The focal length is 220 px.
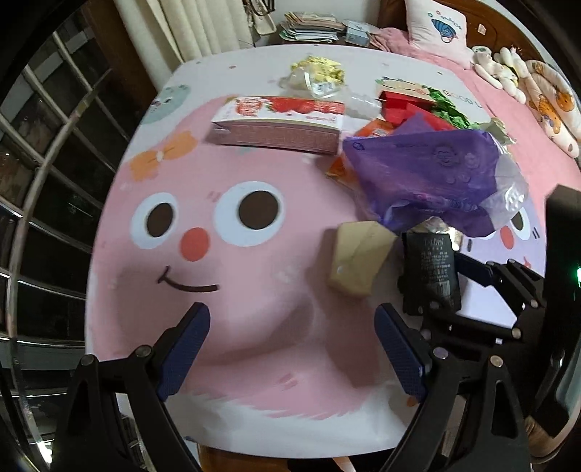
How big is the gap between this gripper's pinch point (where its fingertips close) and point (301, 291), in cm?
5.4

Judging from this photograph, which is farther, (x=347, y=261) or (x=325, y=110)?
(x=325, y=110)

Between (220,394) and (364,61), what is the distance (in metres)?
0.538

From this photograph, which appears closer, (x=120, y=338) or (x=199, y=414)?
(x=199, y=414)

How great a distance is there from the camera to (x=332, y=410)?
14.9 cm

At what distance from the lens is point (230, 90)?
0.280m

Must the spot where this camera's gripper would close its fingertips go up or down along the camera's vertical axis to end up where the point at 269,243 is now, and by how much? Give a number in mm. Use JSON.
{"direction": "up", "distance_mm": 37}

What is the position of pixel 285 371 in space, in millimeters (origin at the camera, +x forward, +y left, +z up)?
(163, 4, -102)

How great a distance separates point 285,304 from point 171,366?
12.0cm

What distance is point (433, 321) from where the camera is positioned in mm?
113

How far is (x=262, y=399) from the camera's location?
156 mm

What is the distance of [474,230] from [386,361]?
127mm

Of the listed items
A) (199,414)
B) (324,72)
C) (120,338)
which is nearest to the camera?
(199,414)

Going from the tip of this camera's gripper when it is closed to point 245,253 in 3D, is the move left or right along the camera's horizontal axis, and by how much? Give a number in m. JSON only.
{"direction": "left", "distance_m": 0.039}

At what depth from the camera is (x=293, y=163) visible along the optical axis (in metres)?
0.224

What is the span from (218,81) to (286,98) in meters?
0.193

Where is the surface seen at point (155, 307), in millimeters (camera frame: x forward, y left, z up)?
(185, 131, -60)

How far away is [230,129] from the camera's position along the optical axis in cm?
21.3

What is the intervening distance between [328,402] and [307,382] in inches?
1.06

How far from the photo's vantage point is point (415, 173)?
143mm

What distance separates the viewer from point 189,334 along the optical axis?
0.087 metres

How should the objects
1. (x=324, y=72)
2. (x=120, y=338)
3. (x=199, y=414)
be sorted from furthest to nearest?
(x=324, y=72) > (x=120, y=338) > (x=199, y=414)

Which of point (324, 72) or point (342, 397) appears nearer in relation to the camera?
point (342, 397)

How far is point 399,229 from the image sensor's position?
6.98 inches

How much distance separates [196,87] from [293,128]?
0.832 feet

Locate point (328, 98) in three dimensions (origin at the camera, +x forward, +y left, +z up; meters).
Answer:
(0.219, -0.045, 0.173)

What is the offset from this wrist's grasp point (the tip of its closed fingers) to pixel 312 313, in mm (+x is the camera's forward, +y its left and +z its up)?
(46, -18, -21)
